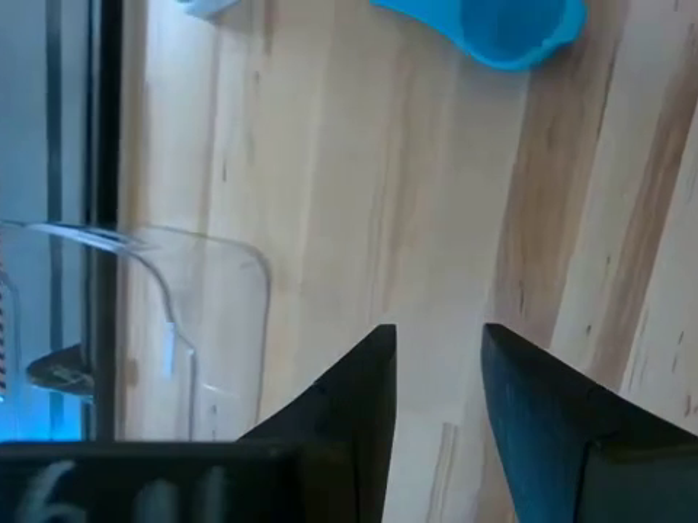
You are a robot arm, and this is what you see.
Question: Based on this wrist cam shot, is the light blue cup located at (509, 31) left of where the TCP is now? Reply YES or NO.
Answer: NO

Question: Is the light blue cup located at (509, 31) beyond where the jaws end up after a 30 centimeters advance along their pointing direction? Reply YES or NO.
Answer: NO

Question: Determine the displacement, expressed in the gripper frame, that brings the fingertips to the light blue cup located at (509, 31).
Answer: right by 5.1 centimeters, up by 9.0 centimeters, forward by 20.0 centimeters

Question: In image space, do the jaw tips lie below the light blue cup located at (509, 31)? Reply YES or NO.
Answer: YES

